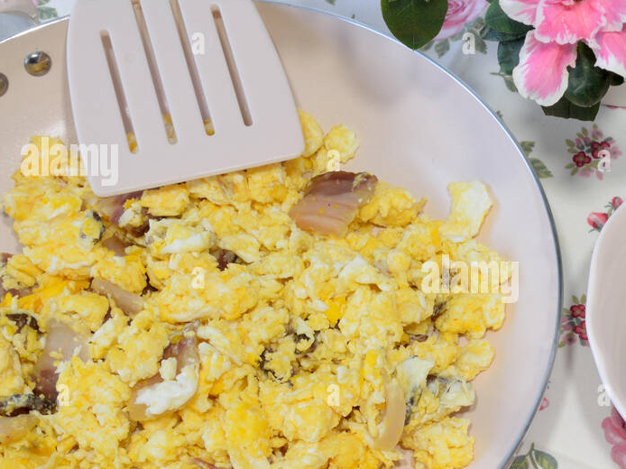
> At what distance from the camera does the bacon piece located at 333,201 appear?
Around 0.547 m
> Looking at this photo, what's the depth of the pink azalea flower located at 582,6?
Around 0.463 m
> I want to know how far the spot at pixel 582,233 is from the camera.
Around 0.572 m
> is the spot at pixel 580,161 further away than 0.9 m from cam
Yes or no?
No
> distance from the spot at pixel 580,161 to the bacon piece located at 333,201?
Around 0.111 m
